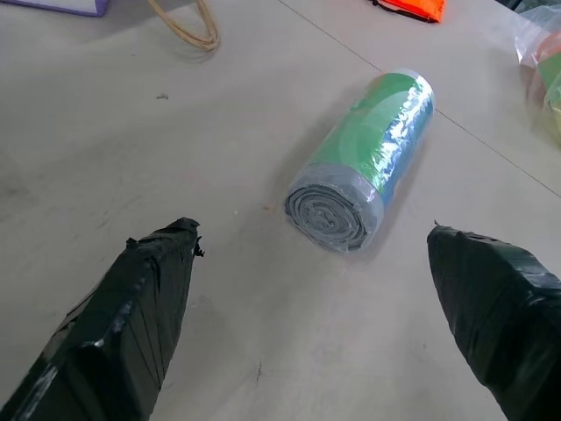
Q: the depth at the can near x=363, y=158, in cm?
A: Roughly 19.0 centimeters
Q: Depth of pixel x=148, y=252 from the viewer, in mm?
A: Roughly 74 millimeters
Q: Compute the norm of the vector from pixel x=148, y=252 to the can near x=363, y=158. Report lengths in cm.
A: Roughly 14.3 centimeters
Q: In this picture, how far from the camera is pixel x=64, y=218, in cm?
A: Roughly 17.2 centimeters
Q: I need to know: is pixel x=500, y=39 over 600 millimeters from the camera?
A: No
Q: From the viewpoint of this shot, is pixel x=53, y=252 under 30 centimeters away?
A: Yes
